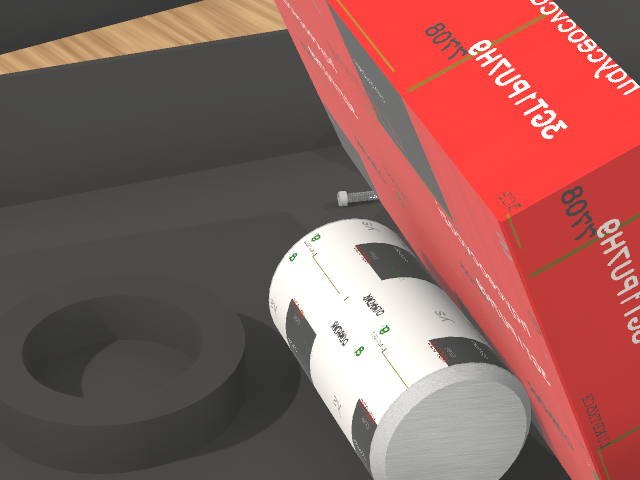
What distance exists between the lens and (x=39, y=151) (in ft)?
2.566

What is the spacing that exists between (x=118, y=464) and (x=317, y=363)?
88 millimetres

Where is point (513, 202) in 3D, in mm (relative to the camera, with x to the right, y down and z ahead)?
(54, -10, 422)

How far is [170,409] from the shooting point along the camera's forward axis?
601 millimetres

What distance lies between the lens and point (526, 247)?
0.429m

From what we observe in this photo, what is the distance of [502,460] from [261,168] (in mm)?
292

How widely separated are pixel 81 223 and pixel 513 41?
1.180 feet

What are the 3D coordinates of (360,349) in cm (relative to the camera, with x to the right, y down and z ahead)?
(1.5, 4.2, 57.8)

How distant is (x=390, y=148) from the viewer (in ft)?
1.873

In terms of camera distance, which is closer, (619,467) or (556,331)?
(556,331)

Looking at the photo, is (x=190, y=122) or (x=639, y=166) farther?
(x=190, y=122)

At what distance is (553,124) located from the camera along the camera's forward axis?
0.438m

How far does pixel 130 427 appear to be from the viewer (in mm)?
595

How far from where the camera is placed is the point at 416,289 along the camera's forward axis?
1.964 feet

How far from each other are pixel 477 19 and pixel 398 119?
1.75 inches

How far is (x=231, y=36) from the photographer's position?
986 mm

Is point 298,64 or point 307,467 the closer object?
point 307,467
